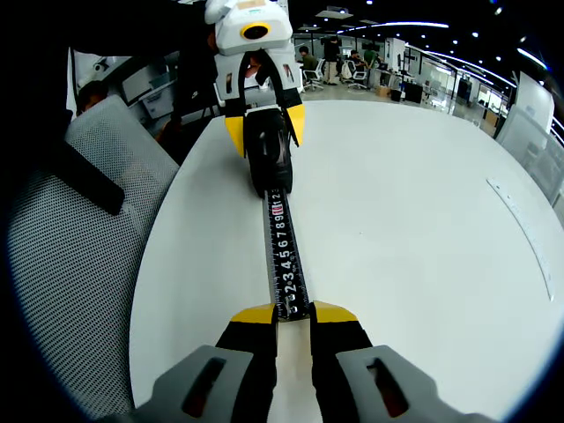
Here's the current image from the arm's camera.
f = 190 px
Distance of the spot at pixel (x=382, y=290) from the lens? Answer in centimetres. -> 13.0
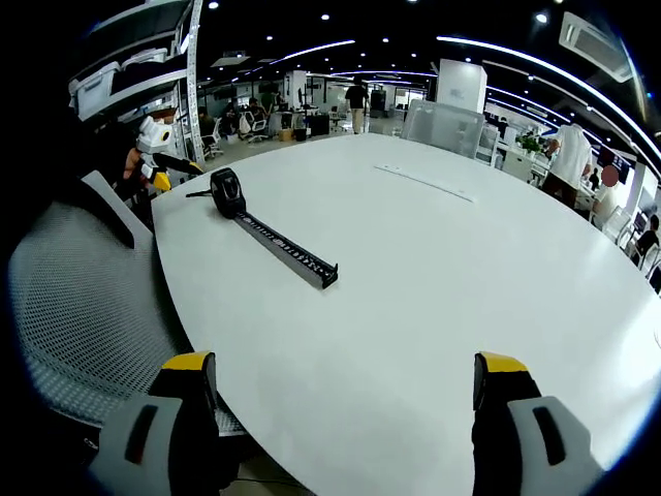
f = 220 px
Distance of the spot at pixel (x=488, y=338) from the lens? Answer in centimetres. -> 19.4
